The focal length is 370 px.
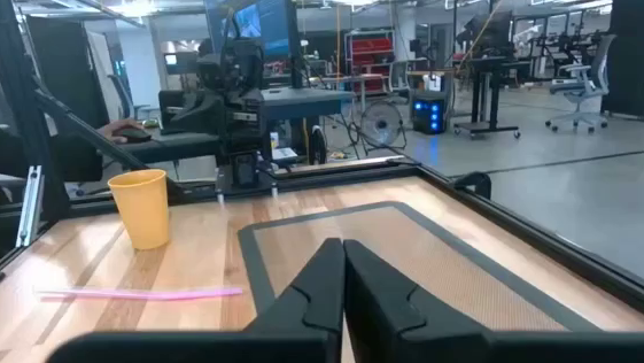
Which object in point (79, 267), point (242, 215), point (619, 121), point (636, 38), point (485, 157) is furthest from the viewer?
point (619, 121)

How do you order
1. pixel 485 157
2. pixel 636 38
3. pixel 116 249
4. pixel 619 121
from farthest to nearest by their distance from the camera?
pixel 619 121, pixel 636 38, pixel 485 157, pixel 116 249

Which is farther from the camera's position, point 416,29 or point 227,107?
point 416,29

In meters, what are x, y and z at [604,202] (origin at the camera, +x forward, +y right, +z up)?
(2.771, 2.064, -0.157)

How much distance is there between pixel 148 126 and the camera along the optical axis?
1228 millimetres

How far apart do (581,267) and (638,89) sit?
5.810 m

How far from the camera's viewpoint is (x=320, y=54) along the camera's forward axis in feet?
15.773

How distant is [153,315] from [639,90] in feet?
20.162

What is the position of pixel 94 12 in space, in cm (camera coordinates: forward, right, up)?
(404.0, -252.1, 187.8)

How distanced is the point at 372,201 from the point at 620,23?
5767 millimetres

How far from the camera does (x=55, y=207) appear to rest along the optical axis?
680 mm

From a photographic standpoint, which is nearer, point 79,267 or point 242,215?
point 79,267

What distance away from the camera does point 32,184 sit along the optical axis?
2.088 feet

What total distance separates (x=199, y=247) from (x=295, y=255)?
15.2 centimetres

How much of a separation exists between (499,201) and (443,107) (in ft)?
7.286

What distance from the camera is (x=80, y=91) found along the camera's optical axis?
218.1cm

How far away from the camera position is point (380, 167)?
860 mm

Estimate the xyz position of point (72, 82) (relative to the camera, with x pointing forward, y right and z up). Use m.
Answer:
(2.150, -1.480, 0.590)

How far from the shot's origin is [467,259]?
47.3 centimetres

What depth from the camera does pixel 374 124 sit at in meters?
4.702

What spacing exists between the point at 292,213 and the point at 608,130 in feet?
18.576

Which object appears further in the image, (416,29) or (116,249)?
(416,29)

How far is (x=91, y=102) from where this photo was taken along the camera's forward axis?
2.211 meters
